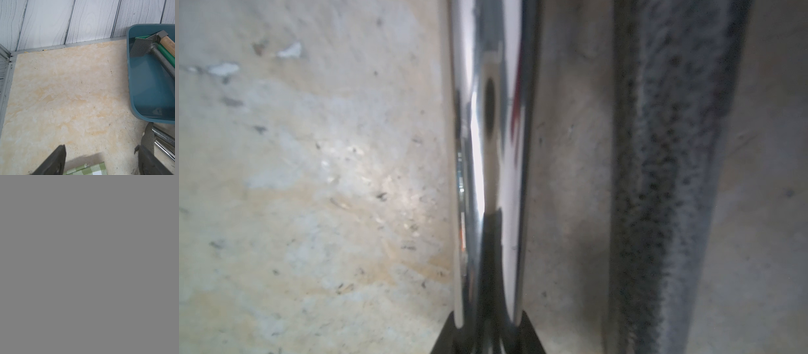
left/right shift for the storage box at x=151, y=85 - Right: 7.7 inches.
